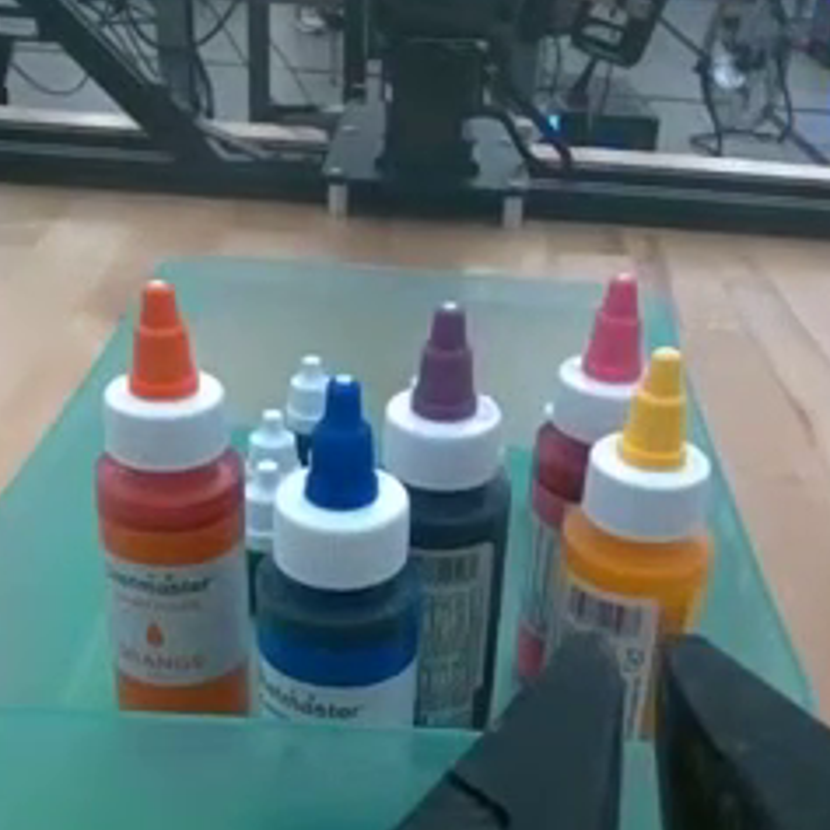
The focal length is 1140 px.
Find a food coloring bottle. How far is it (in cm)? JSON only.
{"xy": [337, 607], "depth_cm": 22.7}
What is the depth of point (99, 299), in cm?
55.2
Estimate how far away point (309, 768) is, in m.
0.218
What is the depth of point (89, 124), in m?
0.742
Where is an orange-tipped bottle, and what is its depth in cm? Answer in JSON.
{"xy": [173, 492], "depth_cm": 24.3}
